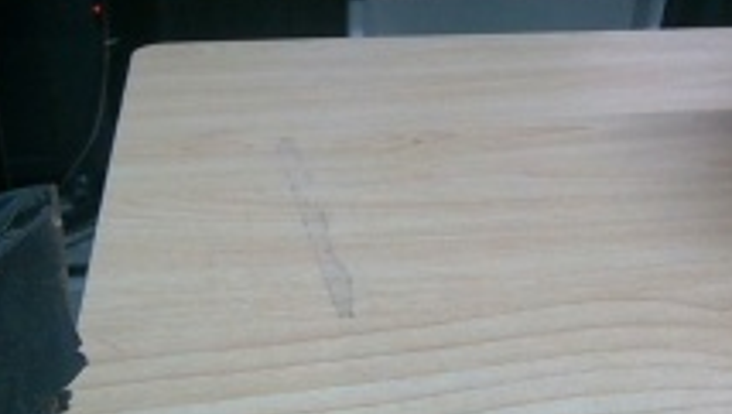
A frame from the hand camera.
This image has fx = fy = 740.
What distance is point 432,118 from the camera at, in centimetres? Digits only.
38.0

please estimate depth for point 528,104
Use centimetres. Digits only.
40.7

i need the depth for point 583,350
Use centimetres. Digits only.
22.3

Which of point 497,337 and point 258,87 is the camera farther from?
point 258,87

What distance is point 648,391 from the camera at, in centimetres? Digits only.
20.8

